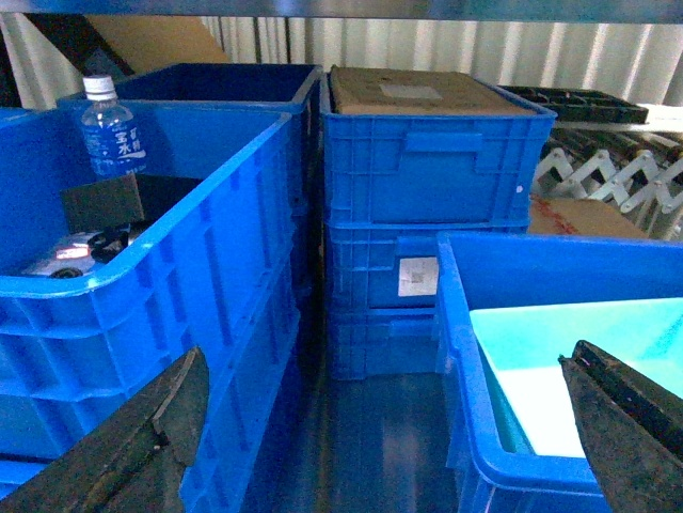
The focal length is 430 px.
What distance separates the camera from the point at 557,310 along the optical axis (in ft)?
1.734

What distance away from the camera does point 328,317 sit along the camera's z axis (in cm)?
72.8

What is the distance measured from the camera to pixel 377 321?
0.733 m

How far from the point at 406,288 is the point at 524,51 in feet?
4.153

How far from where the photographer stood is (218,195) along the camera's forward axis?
34.6 cm

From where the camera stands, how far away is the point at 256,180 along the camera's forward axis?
0.448m

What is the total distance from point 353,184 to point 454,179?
0.467 ft

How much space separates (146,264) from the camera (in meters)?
0.248

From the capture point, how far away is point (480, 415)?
30.8 centimetres

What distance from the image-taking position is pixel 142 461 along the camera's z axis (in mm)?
73

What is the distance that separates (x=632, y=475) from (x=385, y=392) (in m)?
0.710

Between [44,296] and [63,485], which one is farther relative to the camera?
[44,296]

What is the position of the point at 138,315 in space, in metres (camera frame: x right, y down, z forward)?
(-0.124, 0.028, 0.251)

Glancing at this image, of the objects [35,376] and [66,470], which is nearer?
[66,470]

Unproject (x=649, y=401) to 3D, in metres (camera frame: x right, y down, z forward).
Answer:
(0.053, 0.024, 0.077)

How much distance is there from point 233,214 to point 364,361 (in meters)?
0.461

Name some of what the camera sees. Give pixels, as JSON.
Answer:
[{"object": "tub", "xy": [523, 374]}, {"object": "water bottle", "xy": [110, 125]}]

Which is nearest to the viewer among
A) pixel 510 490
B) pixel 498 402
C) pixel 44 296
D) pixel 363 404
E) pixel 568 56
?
pixel 44 296
